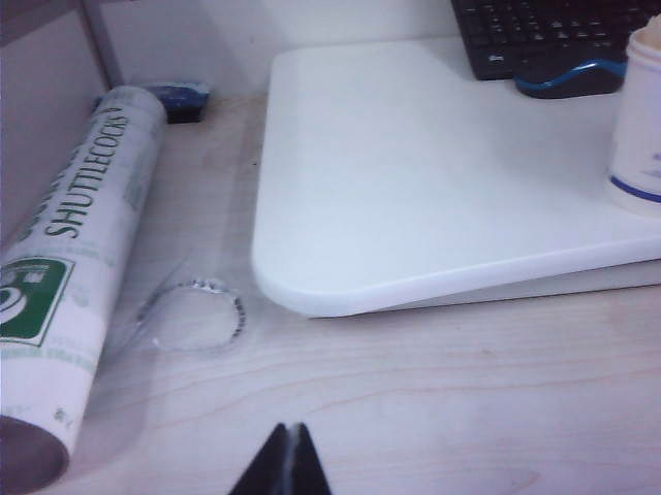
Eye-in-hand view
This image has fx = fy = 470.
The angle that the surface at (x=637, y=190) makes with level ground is 82 deg.
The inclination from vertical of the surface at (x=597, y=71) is 10 deg.
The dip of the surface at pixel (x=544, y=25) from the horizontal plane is 19 deg.
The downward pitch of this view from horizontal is 37 deg.
